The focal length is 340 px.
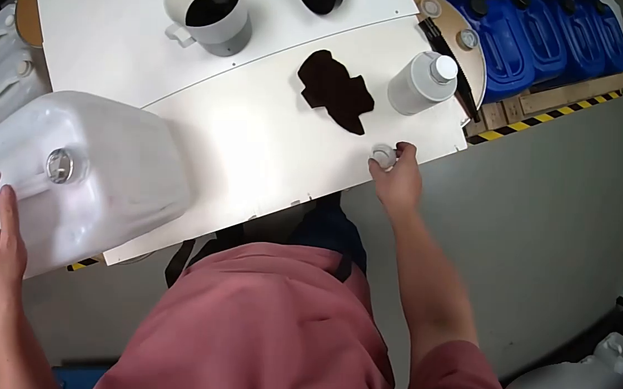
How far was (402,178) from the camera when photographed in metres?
0.568

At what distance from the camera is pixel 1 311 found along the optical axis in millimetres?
229

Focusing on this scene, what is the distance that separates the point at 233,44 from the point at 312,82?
184mm

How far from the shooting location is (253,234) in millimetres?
1365

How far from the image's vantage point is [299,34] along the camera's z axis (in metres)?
0.686

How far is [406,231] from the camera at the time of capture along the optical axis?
0.501 metres

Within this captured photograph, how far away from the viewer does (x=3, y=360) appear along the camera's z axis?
0.223 meters

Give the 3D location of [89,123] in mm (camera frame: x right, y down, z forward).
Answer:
(-258, -91, 340)

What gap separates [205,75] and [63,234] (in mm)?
484

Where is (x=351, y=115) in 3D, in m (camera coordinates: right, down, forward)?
(0.088, -0.163, 0.700)

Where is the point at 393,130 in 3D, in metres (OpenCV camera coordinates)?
(0.180, -0.137, 0.713)

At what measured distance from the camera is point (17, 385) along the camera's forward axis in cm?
22.3

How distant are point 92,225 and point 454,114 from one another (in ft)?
2.422

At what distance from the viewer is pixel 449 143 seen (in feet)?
2.370

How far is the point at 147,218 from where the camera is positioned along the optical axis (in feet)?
1.495
